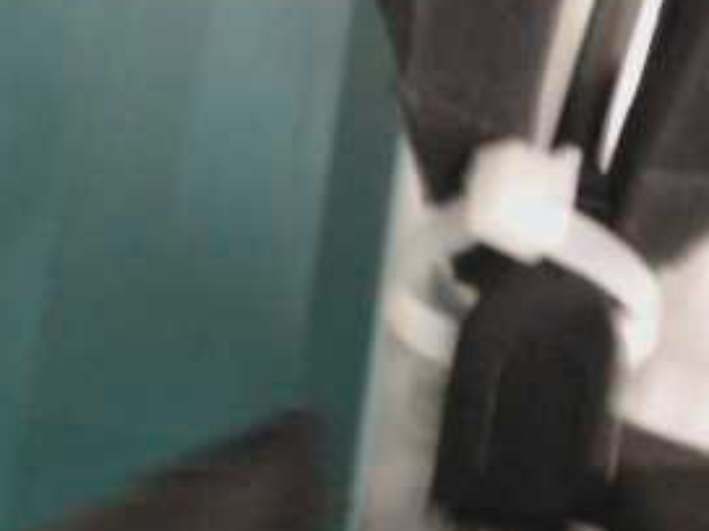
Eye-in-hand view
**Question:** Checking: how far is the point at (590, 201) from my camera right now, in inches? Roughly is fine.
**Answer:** 6 in

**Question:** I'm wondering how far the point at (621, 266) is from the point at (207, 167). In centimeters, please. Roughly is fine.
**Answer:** 8 cm

